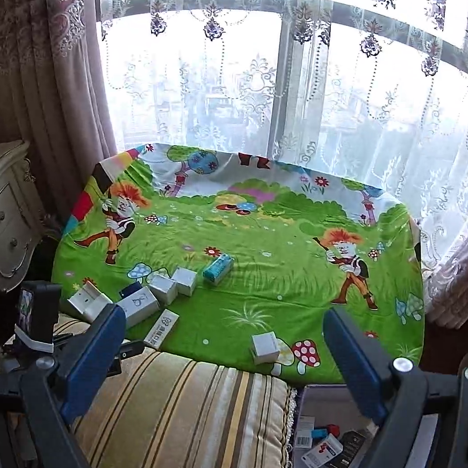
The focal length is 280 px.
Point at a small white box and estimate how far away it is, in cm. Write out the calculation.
Location: (140, 304)
Edges: (131, 294), (144, 319)
Size in the image = √((144 - 131)² + (319 - 294)²) = 28 px
Actual size ≈ 5.2 cm
Distance from the camera = focal length · actual size / size in the image = 280 · 5.2 / 28 = 52.0 cm
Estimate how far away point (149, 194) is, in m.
0.784
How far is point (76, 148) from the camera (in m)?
0.743
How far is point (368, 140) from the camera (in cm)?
77.1
